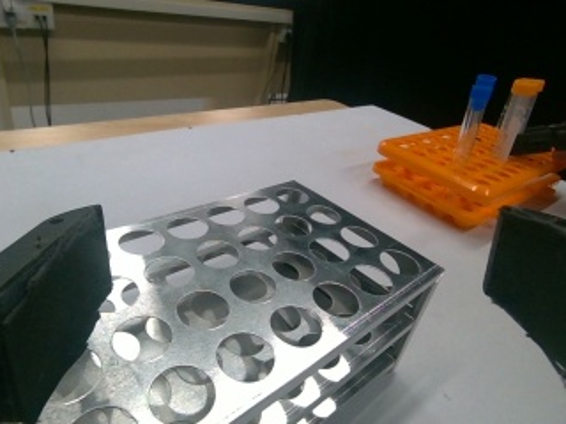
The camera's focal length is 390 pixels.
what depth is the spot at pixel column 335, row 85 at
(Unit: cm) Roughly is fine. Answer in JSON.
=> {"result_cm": 157}
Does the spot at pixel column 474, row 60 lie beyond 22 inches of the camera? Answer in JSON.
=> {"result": true}
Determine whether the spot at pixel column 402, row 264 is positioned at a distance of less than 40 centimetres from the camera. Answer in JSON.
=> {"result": true}
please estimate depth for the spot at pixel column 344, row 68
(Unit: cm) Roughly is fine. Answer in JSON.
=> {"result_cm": 154}
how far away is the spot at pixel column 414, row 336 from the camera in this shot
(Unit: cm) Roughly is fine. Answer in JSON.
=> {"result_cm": 25}
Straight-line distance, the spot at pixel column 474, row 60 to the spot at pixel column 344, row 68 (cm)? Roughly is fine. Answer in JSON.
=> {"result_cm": 52}
